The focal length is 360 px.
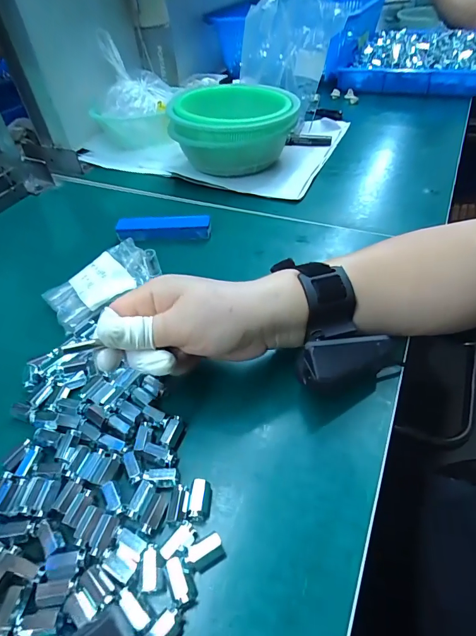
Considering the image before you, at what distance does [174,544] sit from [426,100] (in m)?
0.84

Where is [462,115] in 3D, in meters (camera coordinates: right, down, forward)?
(0.401, -0.362, 0.649)

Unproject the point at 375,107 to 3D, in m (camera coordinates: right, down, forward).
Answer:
(0.271, -0.413, 0.713)

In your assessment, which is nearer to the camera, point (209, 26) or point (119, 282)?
point (119, 282)

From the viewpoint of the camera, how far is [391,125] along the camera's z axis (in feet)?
2.13

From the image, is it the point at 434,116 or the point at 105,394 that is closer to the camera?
the point at 105,394

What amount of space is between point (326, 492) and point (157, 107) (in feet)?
2.06

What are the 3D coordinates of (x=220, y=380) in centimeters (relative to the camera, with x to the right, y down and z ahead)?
(-1.4, 5.1, 29.3)

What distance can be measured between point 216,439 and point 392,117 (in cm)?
69.1

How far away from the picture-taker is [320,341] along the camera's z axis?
0.25 meters

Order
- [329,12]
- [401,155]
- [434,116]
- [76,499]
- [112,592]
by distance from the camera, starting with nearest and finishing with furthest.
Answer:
1. [112,592]
2. [76,499]
3. [401,155]
4. [434,116]
5. [329,12]

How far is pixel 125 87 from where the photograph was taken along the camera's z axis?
0.60 metres

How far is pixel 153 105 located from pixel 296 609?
67.5 cm

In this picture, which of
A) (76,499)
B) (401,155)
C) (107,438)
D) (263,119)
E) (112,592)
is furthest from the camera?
(401,155)

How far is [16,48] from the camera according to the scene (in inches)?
19.69

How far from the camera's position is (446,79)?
2.298ft

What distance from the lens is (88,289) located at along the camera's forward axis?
35.3 centimetres

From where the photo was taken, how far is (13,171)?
52.8cm

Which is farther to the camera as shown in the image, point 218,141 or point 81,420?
point 218,141

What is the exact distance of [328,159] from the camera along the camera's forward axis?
55.9 centimetres

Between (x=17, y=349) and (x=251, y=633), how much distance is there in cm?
31.5

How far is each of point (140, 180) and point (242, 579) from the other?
0.53m

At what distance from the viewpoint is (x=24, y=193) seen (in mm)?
542
